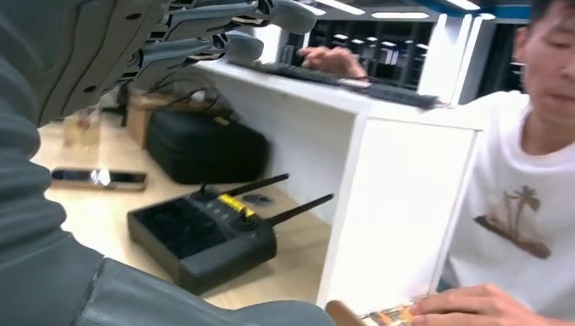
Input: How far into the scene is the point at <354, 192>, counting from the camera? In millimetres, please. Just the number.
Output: 347
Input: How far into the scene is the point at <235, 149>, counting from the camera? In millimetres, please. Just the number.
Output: 753
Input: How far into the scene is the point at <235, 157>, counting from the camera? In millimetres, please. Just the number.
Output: 757
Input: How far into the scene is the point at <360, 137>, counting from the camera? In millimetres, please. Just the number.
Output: 335
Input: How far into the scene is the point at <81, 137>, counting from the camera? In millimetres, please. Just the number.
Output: 831
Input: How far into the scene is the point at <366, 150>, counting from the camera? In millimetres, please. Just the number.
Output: 339
